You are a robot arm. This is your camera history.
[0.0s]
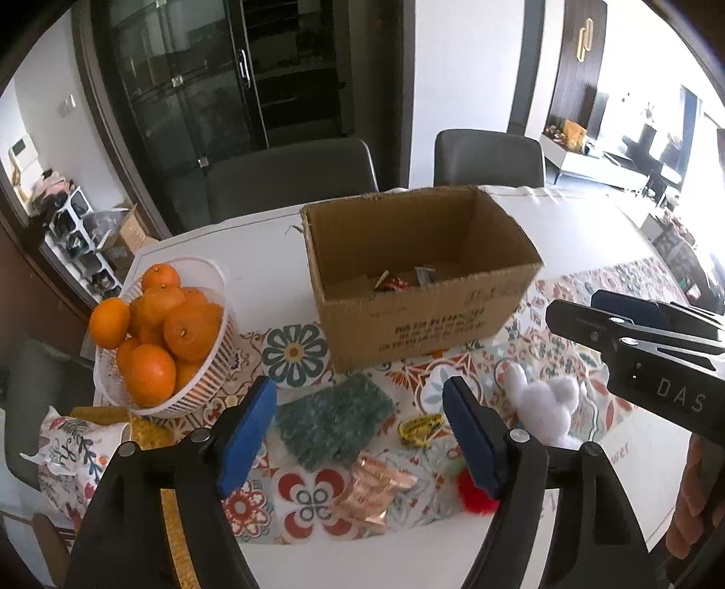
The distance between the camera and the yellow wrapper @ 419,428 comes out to 11 inches.
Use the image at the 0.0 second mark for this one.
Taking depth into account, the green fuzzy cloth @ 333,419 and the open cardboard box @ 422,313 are 6 inches apart.
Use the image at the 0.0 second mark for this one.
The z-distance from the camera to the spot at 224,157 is 47 inches.
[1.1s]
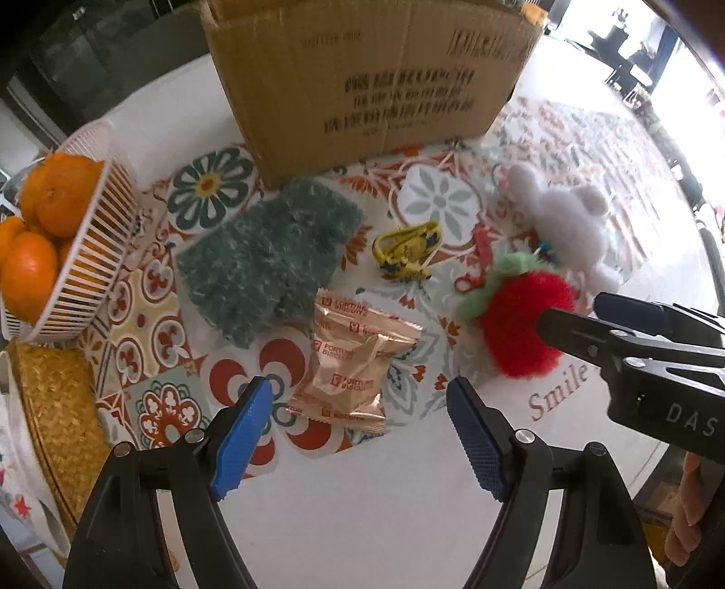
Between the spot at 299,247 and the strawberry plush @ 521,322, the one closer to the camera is the strawberry plush @ 521,322.
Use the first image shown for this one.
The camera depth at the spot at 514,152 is 23 inches.
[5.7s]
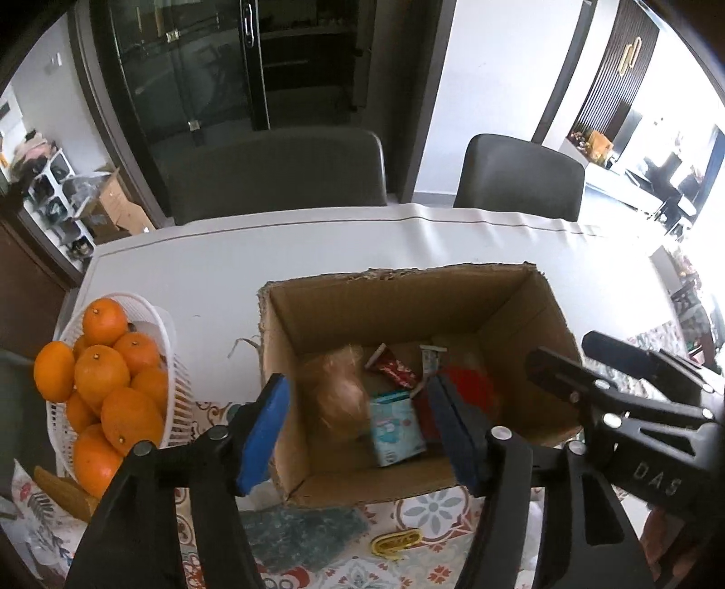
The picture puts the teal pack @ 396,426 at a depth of 10 inches.
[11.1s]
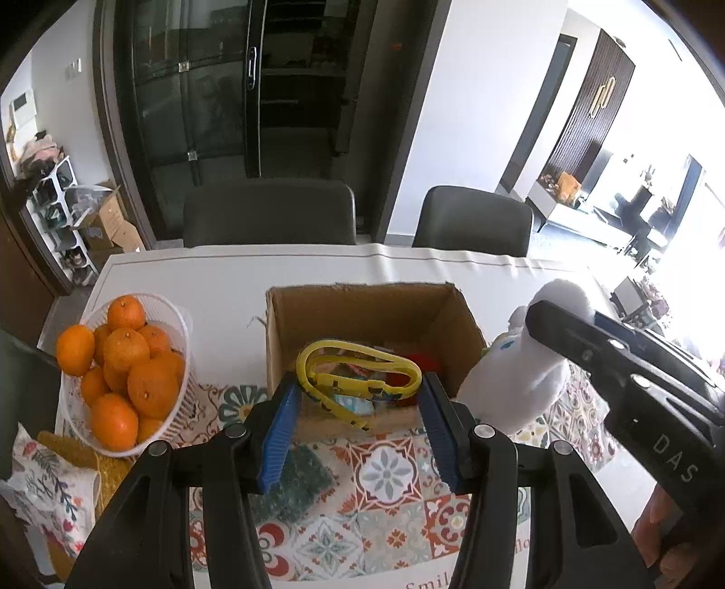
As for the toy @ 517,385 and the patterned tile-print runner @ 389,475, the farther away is the patterned tile-print runner.
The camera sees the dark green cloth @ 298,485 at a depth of 11 inches.
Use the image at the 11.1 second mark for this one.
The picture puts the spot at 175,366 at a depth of 12 inches.
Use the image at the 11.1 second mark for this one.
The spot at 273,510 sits 10 inches from the camera.
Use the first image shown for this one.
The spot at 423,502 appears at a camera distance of 10 inches.
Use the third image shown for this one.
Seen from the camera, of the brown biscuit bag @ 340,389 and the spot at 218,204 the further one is the spot at 218,204.
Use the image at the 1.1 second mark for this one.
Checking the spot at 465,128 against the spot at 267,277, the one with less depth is the spot at 267,277.
